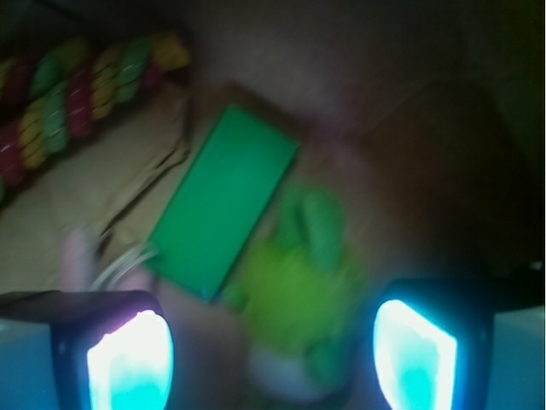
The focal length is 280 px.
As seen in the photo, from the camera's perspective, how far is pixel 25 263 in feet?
0.320

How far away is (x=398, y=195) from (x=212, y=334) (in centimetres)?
8.8

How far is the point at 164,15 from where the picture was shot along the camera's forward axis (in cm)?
9.9

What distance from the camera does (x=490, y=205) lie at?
107mm

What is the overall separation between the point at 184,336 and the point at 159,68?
0.309 feet

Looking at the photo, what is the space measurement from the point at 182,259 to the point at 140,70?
64 millimetres

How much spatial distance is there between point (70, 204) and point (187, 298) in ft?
0.183

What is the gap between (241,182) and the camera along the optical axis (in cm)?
9.4

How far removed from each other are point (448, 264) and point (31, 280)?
0.523 ft

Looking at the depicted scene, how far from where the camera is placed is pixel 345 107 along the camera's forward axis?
0.344ft

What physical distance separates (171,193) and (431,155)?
10.1cm

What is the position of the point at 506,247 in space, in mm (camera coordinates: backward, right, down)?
(-107, 101, 16)

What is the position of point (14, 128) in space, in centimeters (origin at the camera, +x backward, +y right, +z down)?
(-9.0, -8.5, -2.8)

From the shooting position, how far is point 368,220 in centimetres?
10.9

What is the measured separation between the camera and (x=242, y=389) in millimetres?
100

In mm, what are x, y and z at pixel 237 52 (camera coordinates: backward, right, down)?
(-101, -8, -57)

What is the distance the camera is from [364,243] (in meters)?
0.108

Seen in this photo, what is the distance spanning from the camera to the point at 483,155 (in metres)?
0.106
